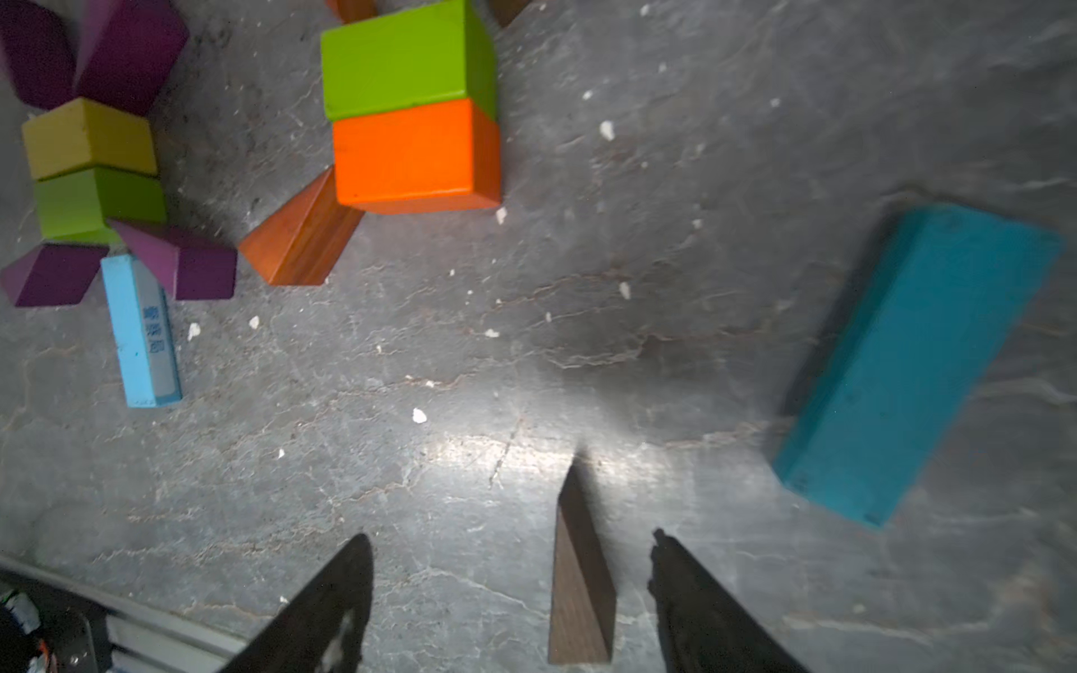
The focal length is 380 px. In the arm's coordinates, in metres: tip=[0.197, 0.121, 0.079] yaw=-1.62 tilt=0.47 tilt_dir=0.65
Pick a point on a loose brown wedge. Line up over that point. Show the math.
Loose brown wedge: at (579, 584)
Going straight down, the gripper lands at: (573, 445)
Offset right in the picture ≈ 0.008 m
Offset up in the picture ≈ -0.037 m
Picture right, in the arm's axes = (cos(yaw), sin(yaw)) = (cos(-1.62), sin(-1.62)) = (-0.049, -0.999)
Picture up, in the arm's axes = (-sin(yaw), cos(yaw)) = (0.999, -0.049)
Move = offset right × picture right + offset up × picture up = 0.008 × (-0.049, -0.999) + (-0.037) × (0.999, -0.049) = (-0.037, -0.006) m
Goal = tip + move = (0.197, 0.121) + (-0.037, -0.006) = (0.160, 0.115) m
Length of the move = √((-0.037)² + (-0.006)²) = 0.037 m
Lined up before moving (within 0.02 m)? 0.037 ≥ 0.02, so no
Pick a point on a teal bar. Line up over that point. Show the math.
Teal bar: at (915, 362)
Going straight down, the gripper lands at: (573, 445)
Offset right in the picture ≈ 0.103 m
Offset up in the picture ≈ 0.043 m
Picture right, in the arm's axes = (cos(yaw), sin(yaw)) = (cos(-1.62), sin(-1.62)) = (-0.049, -0.999)
Picture up, in the arm's axes = (-sin(yaw), cos(yaw)) = (0.999, -0.049)
Move = offset right × picture right + offset up × picture up = 0.103 × (-0.049, -0.999) + 0.043 × (0.999, -0.049) = (0.038, -0.105) m
Goal = tip + move = (0.197, 0.121) + (0.038, -0.105) = (0.235, 0.016) m
Length of the move = √(0.038² + (-0.105)²) = 0.112 m
Lined up before moving (within 0.02 m)? 0.112 ≥ 0.02, so no
